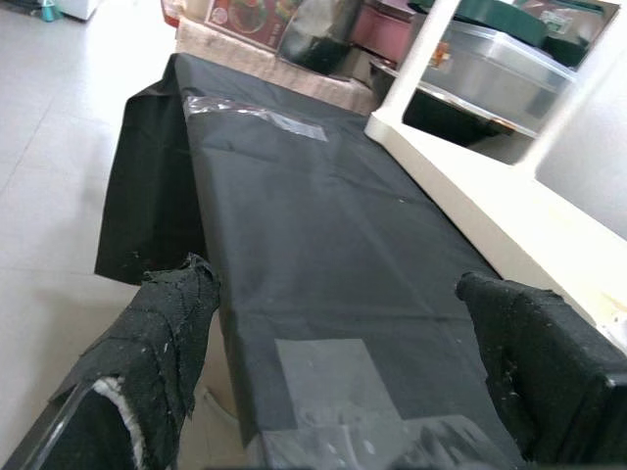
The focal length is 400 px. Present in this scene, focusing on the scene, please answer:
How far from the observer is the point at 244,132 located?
42.4cm

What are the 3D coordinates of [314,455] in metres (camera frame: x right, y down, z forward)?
(-0.001, 0.088, 0.160)

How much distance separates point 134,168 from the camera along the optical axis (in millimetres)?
721

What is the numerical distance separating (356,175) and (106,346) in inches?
16.15

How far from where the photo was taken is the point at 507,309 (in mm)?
82

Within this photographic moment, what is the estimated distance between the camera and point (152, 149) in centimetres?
68.9

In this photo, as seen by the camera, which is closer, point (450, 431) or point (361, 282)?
point (450, 431)

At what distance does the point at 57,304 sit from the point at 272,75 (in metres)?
0.77

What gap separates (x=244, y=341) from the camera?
19.7cm

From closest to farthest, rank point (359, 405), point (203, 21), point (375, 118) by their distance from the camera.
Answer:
point (359, 405)
point (375, 118)
point (203, 21)

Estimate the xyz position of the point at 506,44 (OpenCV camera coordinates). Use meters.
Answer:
(0.374, -0.382, 0.772)

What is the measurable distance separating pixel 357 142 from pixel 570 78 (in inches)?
23.66

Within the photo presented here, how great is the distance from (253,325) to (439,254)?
0.22 m

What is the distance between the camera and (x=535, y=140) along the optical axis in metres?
0.80

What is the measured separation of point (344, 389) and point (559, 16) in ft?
3.55

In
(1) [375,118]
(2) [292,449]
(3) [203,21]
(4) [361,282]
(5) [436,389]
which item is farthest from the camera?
(3) [203,21]

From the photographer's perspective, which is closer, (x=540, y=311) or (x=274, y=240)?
(x=540, y=311)

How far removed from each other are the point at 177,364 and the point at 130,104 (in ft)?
2.31

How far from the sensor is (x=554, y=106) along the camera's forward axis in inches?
35.20

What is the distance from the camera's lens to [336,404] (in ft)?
0.61

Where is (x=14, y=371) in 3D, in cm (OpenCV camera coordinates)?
(-60.2, 26.5, 78.4)

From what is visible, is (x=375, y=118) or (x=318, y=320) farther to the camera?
(x=375, y=118)

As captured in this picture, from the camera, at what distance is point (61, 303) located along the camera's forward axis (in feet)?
3.08
